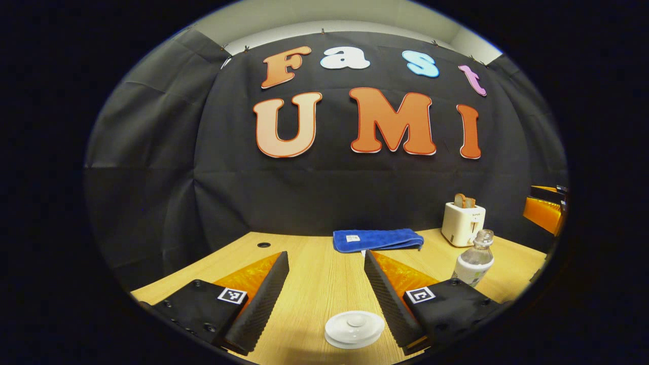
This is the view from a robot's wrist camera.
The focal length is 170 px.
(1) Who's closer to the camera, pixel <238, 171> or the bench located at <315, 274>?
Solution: the bench located at <315, 274>
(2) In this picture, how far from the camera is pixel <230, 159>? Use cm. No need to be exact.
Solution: 67 cm
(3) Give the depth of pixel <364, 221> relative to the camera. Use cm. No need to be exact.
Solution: 68 cm
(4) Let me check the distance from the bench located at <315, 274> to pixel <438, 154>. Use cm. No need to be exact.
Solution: 70 cm
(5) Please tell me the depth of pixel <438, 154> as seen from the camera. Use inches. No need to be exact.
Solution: 22 in
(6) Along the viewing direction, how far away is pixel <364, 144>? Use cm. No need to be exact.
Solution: 62 cm
